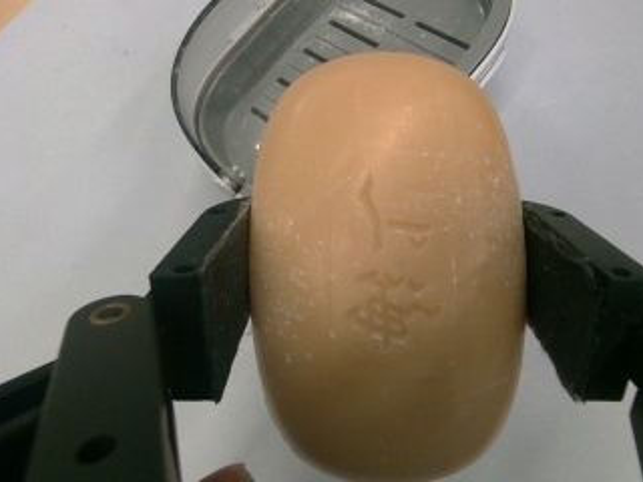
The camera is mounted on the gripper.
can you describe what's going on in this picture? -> a black gripper is holding an orange-tan bar of soap with characters pressed into its face. behind it, a grey slotted soap dish with a clear rim sits on a pale surface.
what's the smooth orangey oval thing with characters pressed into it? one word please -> soap
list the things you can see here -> there's a bar of soap, a grey soap dish, black gripper jaws and a pale tabletop.
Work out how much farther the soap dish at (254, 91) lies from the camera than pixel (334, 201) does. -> 9.1 cm
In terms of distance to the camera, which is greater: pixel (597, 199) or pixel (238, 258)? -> pixel (597, 199)
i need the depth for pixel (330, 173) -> 8.4 cm
